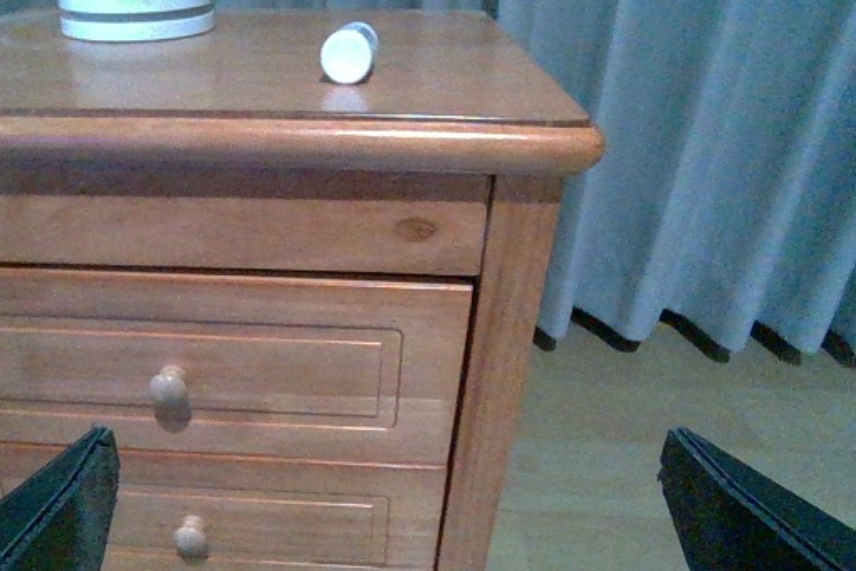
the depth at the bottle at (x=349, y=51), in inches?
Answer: 15 inches
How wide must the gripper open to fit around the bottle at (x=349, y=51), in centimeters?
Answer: 3 centimeters
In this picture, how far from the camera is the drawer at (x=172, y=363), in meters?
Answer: 0.43 meters
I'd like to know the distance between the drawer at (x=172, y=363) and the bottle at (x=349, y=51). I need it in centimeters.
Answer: 22 centimeters
